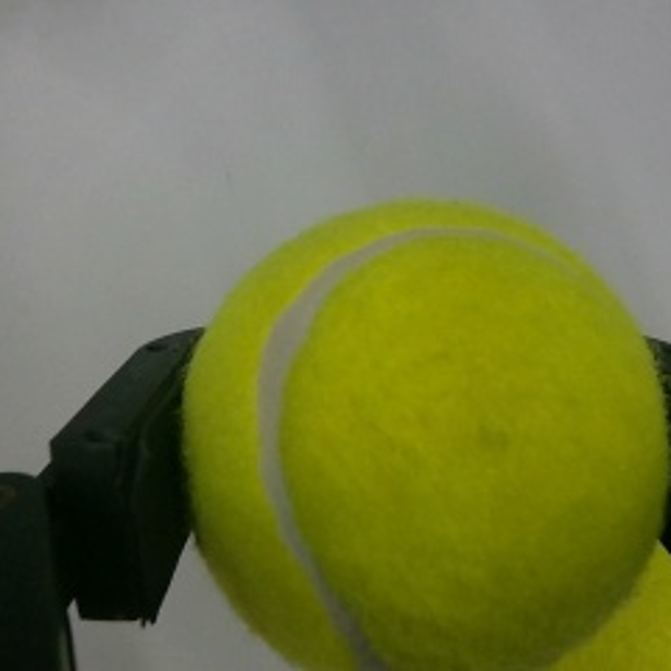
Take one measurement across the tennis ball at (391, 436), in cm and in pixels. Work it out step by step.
Actual size ≈ 5.8 cm
Edge pixels: (185, 436), (666, 436)
Size in pixels = 666 - 185 = 481 px
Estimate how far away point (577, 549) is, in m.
0.06
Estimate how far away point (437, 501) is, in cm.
6.3
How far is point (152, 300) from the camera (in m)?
0.17
